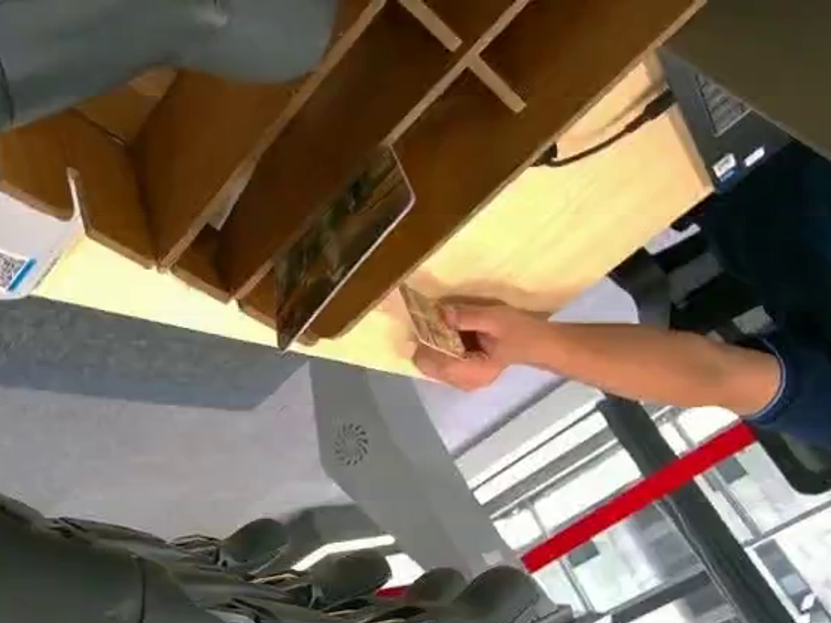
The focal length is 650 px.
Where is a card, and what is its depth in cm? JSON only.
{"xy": [370, 207], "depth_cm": 16.5}
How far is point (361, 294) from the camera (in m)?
0.208
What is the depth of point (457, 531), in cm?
124.0
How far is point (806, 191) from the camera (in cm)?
68.8
